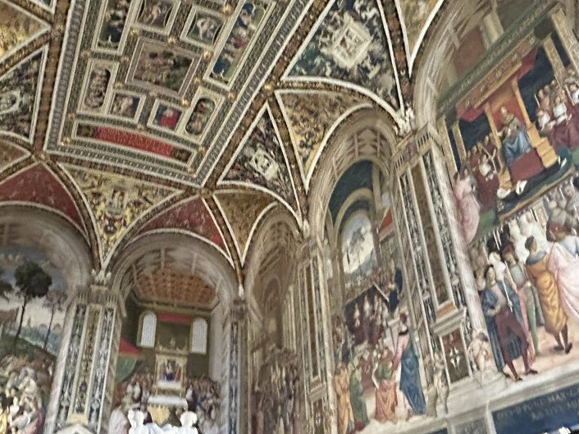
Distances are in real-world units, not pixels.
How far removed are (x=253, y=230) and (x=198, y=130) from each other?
325 centimetres

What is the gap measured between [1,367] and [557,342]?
11.2m

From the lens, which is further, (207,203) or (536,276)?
(207,203)

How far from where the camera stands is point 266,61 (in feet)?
34.2

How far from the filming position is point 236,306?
1450cm

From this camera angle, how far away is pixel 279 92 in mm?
10991

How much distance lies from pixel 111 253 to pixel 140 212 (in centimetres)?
119

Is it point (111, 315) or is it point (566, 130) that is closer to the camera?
point (566, 130)

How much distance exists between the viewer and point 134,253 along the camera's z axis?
1434 cm

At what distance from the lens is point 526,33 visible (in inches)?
302

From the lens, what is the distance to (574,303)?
6117 millimetres

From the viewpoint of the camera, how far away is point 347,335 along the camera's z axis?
10082 mm

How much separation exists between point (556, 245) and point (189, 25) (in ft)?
22.2

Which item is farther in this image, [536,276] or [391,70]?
[391,70]

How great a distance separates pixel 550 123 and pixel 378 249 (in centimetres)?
361

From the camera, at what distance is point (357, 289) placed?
1012 cm

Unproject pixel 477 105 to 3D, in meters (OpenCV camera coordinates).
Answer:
(2.62, -1.56, 8.30)

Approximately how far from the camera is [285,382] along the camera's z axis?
38.9ft

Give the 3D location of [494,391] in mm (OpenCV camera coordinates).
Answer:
(2273, 1933, 6724)

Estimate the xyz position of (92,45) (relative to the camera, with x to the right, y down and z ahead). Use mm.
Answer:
(-3437, -2987, 9977)

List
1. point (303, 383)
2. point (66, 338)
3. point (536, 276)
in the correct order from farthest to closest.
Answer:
point (66, 338)
point (303, 383)
point (536, 276)

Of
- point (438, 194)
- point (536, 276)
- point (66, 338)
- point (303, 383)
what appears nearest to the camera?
point (536, 276)

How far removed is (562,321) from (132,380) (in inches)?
395
